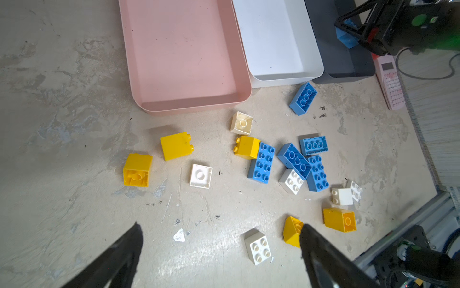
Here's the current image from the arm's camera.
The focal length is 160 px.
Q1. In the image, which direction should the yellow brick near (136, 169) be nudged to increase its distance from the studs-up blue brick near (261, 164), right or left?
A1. left

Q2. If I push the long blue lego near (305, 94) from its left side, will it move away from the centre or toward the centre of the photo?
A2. away from the centre

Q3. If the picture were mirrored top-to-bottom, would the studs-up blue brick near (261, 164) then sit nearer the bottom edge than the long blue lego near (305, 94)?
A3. no

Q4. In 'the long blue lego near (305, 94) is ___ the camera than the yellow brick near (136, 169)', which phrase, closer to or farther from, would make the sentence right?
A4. farther from

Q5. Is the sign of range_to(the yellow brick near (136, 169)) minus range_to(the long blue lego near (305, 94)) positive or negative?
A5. negative

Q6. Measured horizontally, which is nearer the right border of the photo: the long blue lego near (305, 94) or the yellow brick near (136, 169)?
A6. the long blue lego

